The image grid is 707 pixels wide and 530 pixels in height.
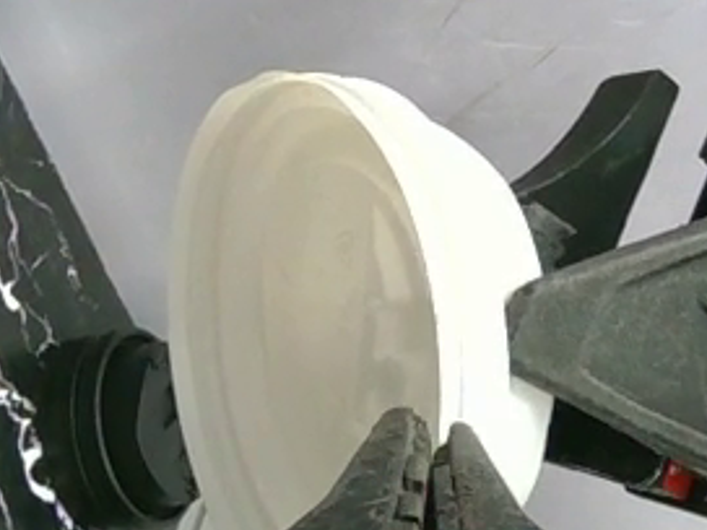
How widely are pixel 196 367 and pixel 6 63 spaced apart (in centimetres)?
35.0

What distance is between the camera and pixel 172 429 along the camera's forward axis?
19.46 inches

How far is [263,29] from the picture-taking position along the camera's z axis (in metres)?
0.523

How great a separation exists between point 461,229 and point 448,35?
1.228 feet

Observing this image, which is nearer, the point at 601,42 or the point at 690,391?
the point at 690,391

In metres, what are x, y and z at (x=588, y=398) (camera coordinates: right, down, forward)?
(0.034, 0.019, 0.160)

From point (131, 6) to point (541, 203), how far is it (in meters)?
0.317

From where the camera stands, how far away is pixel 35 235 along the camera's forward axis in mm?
499

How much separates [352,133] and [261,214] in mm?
30

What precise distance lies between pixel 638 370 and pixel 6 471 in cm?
33.2

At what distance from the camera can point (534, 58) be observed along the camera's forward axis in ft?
1.693

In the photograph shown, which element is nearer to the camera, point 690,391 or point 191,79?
point 690,391

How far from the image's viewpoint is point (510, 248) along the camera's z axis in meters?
0.161

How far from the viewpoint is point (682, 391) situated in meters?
0.169

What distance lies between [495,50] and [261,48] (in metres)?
0.108

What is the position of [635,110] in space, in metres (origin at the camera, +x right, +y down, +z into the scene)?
(0.070, -0.038, 0.273)

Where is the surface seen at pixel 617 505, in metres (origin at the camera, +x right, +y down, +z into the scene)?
(0.161, 0.146, 0.666)

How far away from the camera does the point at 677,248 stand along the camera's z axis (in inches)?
6.61

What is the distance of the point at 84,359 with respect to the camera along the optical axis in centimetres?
48.1

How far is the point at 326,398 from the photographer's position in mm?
178
